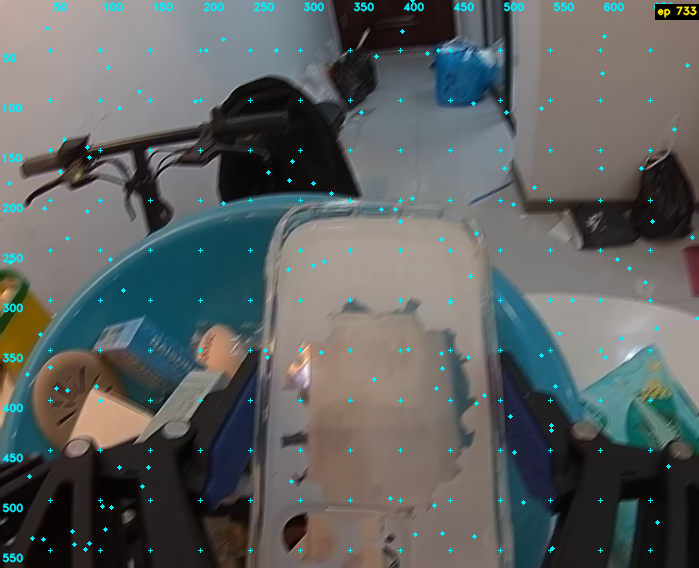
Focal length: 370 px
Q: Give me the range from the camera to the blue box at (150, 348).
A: 20cm.
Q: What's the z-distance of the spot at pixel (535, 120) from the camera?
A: 105cm.
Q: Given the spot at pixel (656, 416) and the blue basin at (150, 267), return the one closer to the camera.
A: The spot at pixel (656, 416).
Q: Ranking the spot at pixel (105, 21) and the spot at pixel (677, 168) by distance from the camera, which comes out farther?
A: The spot at pixel (677, 168).
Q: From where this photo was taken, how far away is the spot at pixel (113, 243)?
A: 88cm.
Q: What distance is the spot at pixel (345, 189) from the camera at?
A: 99cm.
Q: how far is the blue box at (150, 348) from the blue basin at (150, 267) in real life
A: 8cm.
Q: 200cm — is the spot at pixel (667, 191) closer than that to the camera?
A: Yes.
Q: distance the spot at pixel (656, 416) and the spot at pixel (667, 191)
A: 136cm.
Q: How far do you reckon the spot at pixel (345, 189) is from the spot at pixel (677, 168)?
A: 126cm.
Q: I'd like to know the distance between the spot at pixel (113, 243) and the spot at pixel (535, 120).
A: 139cm.
